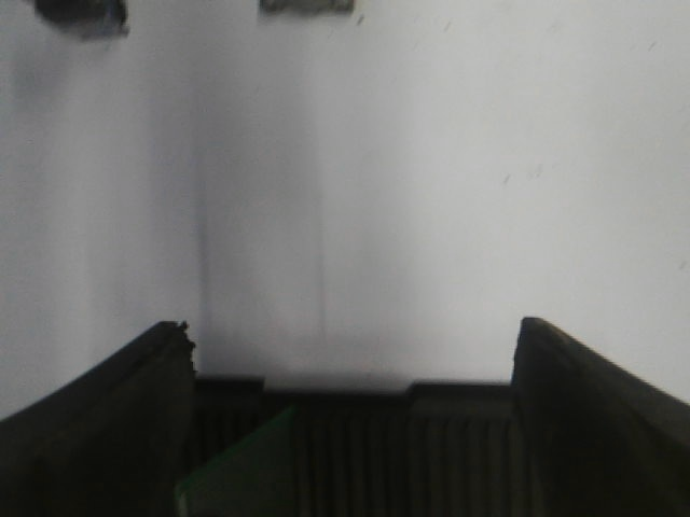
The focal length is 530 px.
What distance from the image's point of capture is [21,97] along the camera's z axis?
331 millimetres

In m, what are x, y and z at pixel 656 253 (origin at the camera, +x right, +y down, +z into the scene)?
(0.161, 0.009, 0.278)

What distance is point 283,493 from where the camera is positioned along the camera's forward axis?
261mm

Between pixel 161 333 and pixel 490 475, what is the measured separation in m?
0.203

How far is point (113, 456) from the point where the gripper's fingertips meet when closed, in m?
0.049

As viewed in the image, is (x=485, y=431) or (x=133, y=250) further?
(x=133, y=250)

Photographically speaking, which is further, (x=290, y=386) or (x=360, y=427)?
(x=290, y=386)

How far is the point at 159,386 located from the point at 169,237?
9.17 inches

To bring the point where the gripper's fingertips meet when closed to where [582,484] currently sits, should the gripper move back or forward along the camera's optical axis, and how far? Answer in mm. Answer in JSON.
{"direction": "back", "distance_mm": 30}

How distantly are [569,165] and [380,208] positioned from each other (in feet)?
0.340

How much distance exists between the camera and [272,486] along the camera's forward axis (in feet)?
0.831

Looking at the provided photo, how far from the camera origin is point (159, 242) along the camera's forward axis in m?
0.319

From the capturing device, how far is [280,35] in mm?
313

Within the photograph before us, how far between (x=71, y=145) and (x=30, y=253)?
0.071 metres

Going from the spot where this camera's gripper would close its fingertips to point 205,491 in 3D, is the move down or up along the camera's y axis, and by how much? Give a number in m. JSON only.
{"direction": "down", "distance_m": 0.069}

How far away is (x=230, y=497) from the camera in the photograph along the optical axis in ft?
0.746

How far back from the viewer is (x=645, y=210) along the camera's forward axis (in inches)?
10.98

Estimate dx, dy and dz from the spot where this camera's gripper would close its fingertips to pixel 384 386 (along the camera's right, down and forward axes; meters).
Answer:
(0.022, 0.051, 0.181)

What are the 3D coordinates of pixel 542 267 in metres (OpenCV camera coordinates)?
(0.106, 0.017, 0.287)

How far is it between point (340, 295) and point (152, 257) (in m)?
0.115

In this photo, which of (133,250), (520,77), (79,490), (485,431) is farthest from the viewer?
(133,250)

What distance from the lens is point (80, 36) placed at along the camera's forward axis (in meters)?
0.313

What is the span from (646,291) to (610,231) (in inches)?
1.40

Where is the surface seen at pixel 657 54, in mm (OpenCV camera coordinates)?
(162, -95, 280)

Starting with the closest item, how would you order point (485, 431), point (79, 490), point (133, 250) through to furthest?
point (79, 490), point (485, 431), point (133, 250)

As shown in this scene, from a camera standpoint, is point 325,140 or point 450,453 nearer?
point 450,453

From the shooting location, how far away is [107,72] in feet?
1.065
